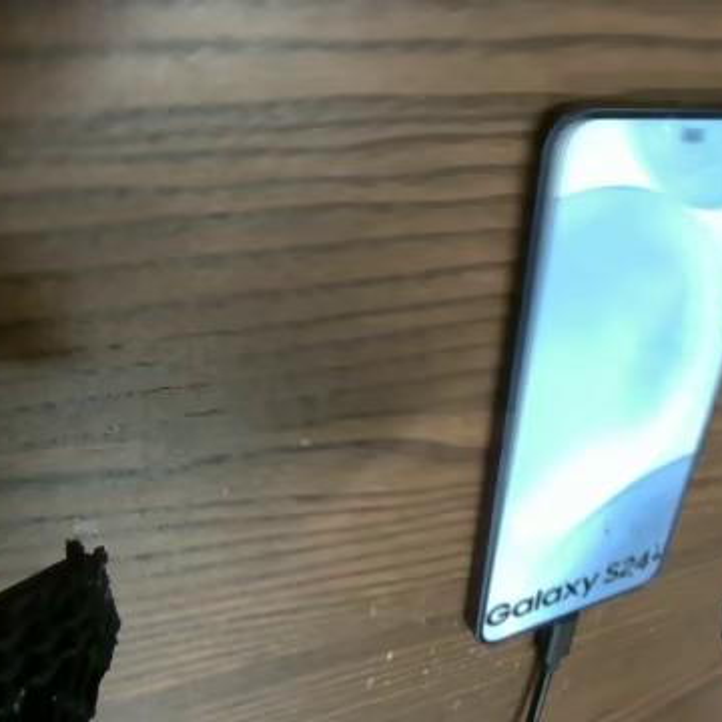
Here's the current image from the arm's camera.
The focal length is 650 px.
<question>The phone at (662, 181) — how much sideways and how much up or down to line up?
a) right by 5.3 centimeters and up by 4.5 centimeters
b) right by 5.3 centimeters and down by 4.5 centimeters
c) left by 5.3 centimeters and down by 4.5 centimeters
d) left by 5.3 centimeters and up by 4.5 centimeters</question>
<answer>a) right by 5.3 centimeters and up by 4.5 centimeters</answer>
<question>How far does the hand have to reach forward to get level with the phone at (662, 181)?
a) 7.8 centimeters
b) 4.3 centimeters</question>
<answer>a) 7.8 centimeters</answer>
